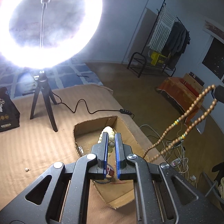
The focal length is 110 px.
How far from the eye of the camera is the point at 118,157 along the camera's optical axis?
8.1 cm

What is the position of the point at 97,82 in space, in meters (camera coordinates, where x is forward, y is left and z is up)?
(0.625, 0.085, 0.177)

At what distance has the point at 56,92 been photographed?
1.477 feet

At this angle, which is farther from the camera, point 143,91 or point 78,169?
point 143,91

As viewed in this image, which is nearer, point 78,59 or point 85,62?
point 78,59

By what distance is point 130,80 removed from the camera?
1.533 metres

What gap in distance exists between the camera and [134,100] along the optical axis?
1.205m

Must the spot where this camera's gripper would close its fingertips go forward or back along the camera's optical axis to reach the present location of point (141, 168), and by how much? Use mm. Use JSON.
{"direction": "back", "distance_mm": 66}

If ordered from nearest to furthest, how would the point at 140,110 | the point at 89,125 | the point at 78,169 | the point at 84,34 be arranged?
the point at 78,169 → the point at 84,34 → the point at 89,125 → the point at 140,110

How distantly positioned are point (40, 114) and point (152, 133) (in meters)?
0.873

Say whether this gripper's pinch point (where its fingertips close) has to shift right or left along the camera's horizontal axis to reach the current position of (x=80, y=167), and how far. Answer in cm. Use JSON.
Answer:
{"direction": "left", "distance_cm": 2.0}

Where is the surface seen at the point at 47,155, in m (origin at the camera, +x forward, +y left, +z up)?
(0.258, 0.195, -0.135)

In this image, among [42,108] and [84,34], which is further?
[42,108]

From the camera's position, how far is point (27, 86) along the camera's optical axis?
1.406ft

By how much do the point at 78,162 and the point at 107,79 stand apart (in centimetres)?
137.4

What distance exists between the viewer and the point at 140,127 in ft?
2.989

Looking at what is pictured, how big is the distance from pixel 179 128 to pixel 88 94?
1128 millimetres

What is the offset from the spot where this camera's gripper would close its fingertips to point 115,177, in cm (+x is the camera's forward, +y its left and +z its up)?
(14.1, -1.2, -16.5)

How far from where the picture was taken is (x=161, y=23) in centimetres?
115.9

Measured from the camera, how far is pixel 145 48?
1.893 meters

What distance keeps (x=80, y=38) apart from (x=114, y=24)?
1.646 meters

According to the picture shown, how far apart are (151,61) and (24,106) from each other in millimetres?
2060

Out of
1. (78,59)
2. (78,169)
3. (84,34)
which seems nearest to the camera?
(78,169)

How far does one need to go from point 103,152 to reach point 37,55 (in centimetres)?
25.2

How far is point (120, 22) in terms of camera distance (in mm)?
1279

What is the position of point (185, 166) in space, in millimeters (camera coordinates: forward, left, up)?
(735, -699, -525)

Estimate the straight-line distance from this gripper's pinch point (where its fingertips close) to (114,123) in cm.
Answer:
26.3
